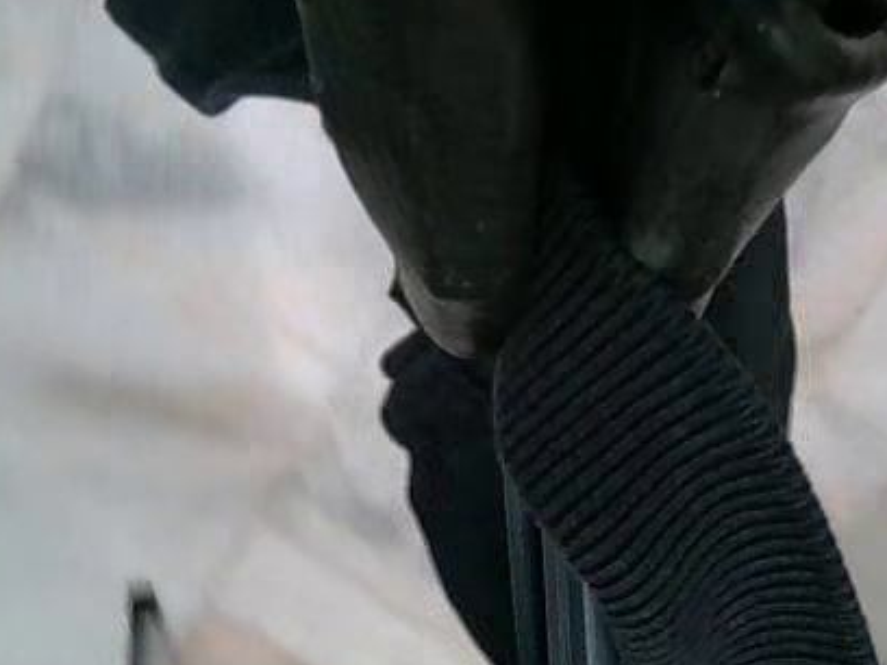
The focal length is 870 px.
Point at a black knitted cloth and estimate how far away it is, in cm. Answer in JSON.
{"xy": [646, 455], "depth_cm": 7.5}
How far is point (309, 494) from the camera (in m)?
0.862
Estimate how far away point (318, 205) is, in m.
0.746
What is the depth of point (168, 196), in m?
0.734
